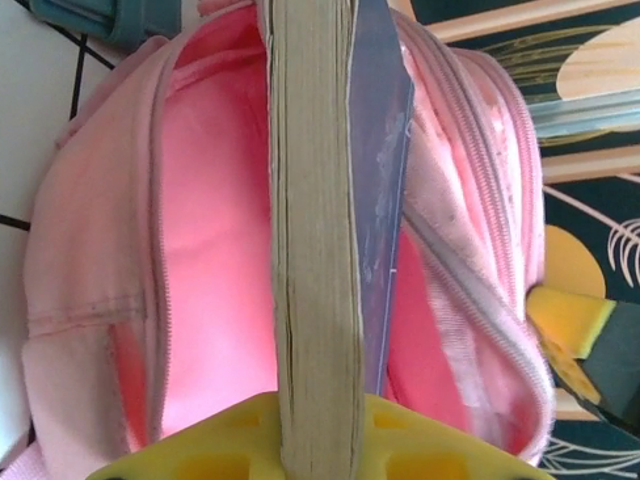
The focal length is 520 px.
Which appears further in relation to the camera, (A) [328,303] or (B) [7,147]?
(B) [7,147]

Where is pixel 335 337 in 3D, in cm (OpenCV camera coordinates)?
(0.2, 1.2, 6.6)

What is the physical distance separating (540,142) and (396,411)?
0.854m

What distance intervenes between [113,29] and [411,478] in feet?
0.879

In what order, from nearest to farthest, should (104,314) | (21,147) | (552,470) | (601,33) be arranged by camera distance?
(104,314), (21,147), (601,33), (552,470)

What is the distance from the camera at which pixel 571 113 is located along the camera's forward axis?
2.669ft

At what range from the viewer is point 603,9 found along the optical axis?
60.3cm

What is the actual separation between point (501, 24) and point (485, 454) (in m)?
0.657

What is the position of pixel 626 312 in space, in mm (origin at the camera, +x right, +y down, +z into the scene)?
(150, 36, 257)

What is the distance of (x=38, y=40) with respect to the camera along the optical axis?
0.763 feet

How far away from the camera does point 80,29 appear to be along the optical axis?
0.249m

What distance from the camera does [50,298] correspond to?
0.671 ft

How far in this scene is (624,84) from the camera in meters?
0.758

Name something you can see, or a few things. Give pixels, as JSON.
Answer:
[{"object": "student bag", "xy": [201, 244]}]

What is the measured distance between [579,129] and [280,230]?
34.33 inches

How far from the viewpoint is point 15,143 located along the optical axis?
21.7 cm

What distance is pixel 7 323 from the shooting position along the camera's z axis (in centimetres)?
20.7

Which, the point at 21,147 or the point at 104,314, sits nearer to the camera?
the point at 104,314
